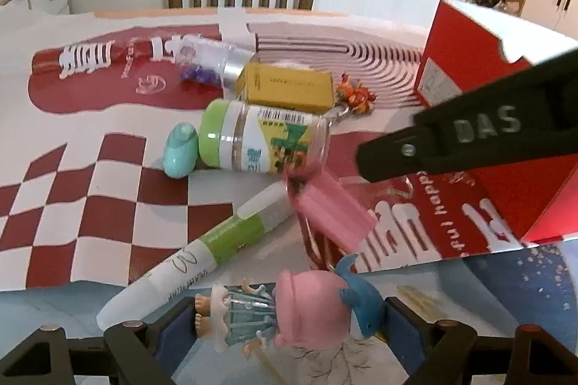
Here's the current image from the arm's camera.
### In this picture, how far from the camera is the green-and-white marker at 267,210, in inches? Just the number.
8.3

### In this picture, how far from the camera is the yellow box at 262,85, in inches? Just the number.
10.4

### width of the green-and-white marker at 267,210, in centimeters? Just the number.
1.7

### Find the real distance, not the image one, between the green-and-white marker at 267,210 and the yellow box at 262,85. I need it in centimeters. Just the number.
10.6

